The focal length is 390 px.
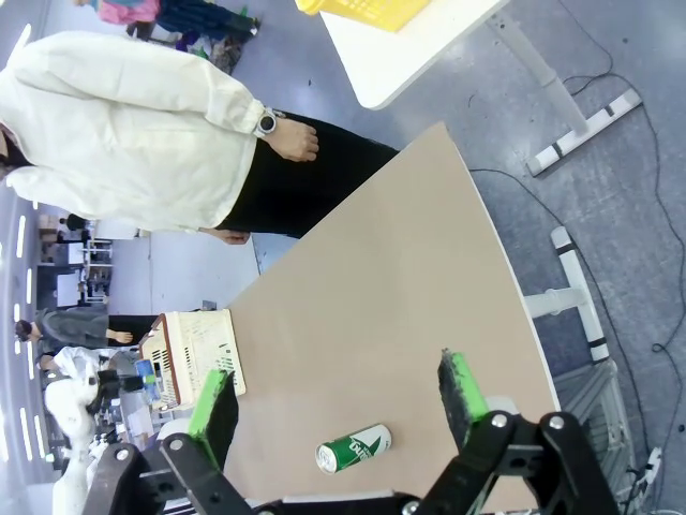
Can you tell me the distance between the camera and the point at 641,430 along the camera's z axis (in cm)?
98.8

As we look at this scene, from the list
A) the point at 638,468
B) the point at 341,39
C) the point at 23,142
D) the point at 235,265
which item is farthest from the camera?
the point at 235,265

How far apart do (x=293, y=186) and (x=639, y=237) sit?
1170 millimetres

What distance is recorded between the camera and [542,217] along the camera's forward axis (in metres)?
1.349

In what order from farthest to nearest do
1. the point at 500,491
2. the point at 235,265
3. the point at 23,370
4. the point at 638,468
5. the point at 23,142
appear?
1. the point at 23,370
2. the point at 235,265
3. the point at 638,468
4. the point at 23,142
5. the point at 500,491

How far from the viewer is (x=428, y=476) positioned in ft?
1.893

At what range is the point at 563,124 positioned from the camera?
1264mm

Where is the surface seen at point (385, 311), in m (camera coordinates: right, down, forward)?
(0.076, 0.079, 0.661)

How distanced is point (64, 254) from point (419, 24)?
7.752m

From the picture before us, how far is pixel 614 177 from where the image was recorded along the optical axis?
1122 millimetres

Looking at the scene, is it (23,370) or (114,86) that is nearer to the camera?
(114,86)

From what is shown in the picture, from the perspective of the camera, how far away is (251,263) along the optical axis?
297.1 cm

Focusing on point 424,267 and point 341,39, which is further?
point 341,39

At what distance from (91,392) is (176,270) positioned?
3.793 meters

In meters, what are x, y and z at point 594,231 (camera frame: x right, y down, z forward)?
(0.921, -0.127, 1.191)

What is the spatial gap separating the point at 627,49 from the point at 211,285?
362.3 centimetres

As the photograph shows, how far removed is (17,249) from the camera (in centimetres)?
535.7

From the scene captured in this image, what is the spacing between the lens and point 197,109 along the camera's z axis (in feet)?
2.276

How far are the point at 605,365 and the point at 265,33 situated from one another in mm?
3558

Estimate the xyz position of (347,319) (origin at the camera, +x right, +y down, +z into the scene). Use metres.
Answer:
(0.012, 0.101, 0.731)

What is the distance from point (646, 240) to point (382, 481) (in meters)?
1.165

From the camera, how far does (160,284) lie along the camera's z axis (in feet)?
16.436

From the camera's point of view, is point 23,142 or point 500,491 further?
point 23,142
